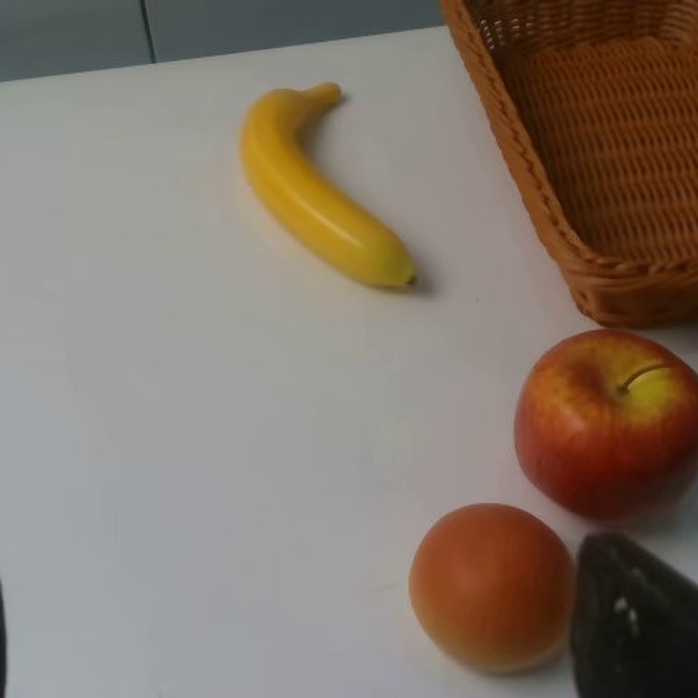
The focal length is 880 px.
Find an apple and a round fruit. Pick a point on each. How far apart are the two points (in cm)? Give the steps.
Apple: at (611, 422), depth ≈ 36.4 cm
Round fruit: at (492, 586), depth ≈ 33.8 cm
Offset in the image plane ≈ 8.2 cm
Depth offset = 36.4 - 33.8 = 2.6 cm
Straight-line distance = √(offset in the image plane² + depth offset²) = √(8.2² + 2.6²) = 8.6 cm
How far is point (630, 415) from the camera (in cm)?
36.5
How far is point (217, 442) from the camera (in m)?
0.45
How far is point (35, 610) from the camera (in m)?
0.40
